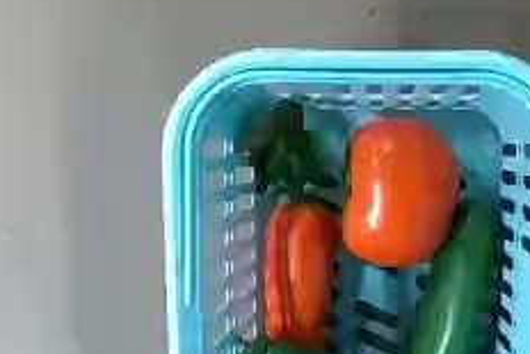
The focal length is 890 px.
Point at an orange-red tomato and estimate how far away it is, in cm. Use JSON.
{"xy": [398, 192], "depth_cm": 50.0}
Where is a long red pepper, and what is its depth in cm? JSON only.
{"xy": [300, 275], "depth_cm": 54.1}
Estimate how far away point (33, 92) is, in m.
0.561
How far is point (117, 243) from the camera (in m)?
0.577
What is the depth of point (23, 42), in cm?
55.6
